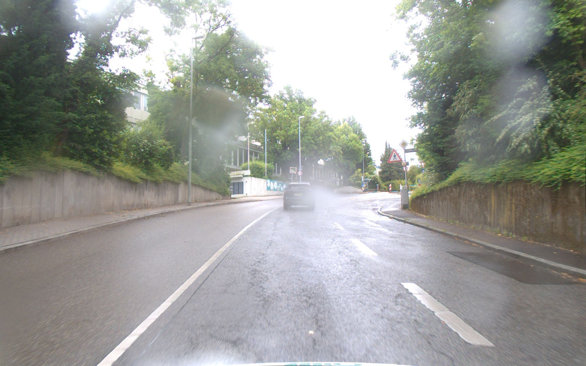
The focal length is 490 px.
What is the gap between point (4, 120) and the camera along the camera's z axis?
14.4 meters

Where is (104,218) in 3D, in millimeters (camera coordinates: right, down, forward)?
(-7238, 1369, 18482)

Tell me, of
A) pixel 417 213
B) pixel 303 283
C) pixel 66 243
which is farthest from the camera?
pixel 417 213

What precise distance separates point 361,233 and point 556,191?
18.7ft

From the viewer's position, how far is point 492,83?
1490cm

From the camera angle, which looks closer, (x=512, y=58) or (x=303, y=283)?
(x=303, y=283)

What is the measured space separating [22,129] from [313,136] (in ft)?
188

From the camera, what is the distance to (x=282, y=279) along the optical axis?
795 cm

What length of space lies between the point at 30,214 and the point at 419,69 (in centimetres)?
1606

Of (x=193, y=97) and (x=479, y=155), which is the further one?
(x=193, y=97)

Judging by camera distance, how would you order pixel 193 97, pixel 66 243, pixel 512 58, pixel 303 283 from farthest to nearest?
pixel 193 97, pixel 512 58, pixel 66 243, pixel 303 283

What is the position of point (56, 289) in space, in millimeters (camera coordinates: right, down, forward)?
(-3489, 1504, 7108)

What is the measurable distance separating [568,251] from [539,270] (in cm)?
218

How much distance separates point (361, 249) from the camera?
11.5 m

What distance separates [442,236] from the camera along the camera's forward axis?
15.0 m

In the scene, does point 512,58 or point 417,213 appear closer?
point 512,58

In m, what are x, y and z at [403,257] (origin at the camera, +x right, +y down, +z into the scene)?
(2.23, 1.57, 10.44)

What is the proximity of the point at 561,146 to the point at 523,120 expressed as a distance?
1.30 metres

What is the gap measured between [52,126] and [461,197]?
50.9ft

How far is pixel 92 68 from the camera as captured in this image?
63.9 feet

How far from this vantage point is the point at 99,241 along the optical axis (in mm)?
12705

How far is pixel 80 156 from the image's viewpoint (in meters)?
20.8

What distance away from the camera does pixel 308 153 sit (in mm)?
70316
